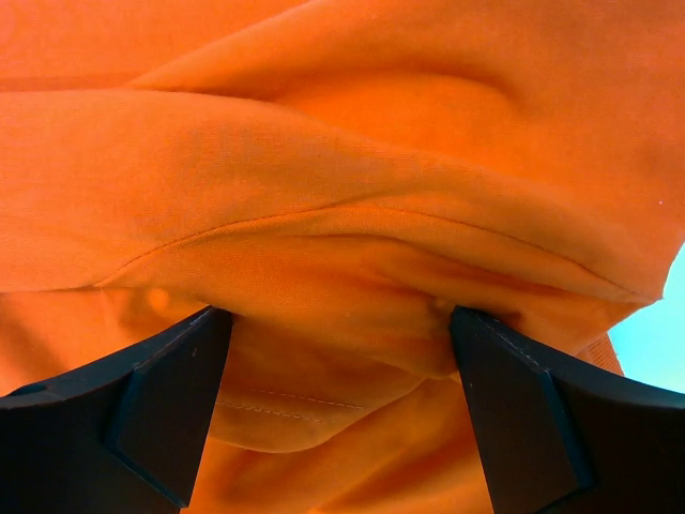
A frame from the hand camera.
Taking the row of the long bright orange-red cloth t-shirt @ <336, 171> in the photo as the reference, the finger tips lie below it.
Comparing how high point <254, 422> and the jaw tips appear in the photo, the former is lower.
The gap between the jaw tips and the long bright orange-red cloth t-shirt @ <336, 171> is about 2in.
